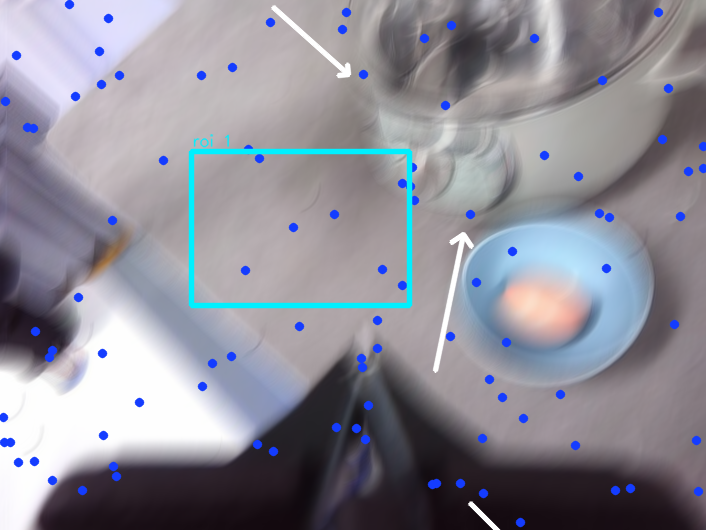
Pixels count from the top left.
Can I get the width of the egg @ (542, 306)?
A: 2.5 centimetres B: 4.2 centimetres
B
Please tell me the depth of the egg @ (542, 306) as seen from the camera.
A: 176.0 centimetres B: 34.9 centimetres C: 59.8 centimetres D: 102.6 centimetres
B
